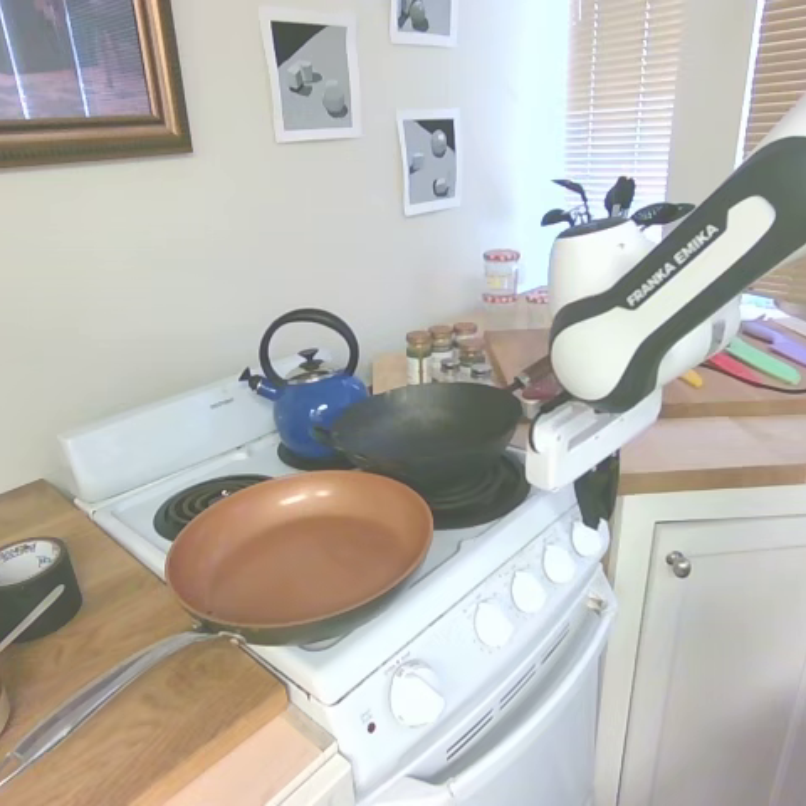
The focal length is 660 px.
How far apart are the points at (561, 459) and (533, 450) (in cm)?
2.9
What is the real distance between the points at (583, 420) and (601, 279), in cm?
14.7
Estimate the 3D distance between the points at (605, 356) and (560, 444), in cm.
16.6
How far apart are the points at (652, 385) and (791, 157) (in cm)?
18.8
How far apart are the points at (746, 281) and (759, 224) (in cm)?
3.7
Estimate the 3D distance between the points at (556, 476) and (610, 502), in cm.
13.5
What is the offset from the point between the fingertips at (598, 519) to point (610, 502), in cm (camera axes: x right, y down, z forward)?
0.8, -2.2, -1.6
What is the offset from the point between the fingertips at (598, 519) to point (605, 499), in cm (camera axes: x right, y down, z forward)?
0.3, -2.6, -1.2
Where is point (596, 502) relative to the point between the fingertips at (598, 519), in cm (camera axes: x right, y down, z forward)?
-1.4, -2.5, -3.3
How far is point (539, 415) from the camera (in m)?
0.653
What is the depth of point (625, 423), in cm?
72.3
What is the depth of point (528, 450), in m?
0.679
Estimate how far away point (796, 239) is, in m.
0.399
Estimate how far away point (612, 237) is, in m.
0.593
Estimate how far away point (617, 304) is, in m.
0.496
